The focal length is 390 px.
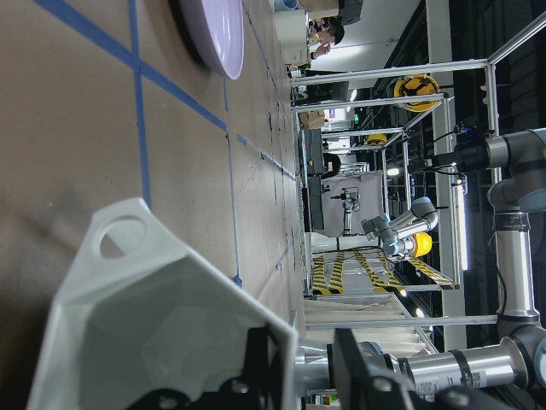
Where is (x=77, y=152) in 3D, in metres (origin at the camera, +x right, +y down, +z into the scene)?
(-0.087, -0.023, 0.171)

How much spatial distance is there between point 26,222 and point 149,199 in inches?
4.07

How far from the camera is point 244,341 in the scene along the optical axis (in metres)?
0.151

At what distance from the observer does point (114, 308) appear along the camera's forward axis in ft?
0.491

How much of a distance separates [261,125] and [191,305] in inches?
25.72

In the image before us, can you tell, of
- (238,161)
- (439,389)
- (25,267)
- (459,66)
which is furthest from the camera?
(459,66)

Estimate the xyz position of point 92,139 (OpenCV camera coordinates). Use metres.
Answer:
(-0.086, -0.030, 0.184)

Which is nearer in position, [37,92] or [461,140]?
[37,92]

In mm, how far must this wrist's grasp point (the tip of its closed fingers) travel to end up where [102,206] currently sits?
115

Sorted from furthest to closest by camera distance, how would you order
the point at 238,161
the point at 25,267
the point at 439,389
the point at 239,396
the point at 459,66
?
the point at 459,66 → the point at 439,389 → the point at 238,161 → the point at 25,267 → the point at 239,396

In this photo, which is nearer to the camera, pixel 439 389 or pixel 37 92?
pixel 37 92

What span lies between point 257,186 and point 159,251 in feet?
1.700

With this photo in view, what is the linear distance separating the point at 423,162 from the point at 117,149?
859 mm

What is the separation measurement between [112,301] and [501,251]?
3.612ft

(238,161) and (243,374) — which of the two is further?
(238,161)

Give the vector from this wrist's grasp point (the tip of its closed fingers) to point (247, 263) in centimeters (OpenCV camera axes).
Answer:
(-5.1, 2.3, 38.1)

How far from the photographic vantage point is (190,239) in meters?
0.313

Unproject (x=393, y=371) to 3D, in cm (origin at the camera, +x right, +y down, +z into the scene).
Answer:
(25.5, 36.3, 85.9)

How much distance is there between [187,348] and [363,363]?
0.220ft

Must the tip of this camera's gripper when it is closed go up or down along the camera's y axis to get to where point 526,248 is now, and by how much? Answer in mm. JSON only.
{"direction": "down", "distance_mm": 56}

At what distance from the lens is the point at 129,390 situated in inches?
5.88

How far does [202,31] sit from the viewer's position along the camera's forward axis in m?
0.314

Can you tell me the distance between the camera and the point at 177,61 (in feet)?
1.019

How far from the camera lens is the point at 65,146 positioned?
16.3 centimetres

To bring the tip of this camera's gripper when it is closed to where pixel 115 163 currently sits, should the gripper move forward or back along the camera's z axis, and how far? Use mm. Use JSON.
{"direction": "forward", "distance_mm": 43}

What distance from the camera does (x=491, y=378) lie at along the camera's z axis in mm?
867

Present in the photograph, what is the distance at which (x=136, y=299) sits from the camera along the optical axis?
0.152 meters
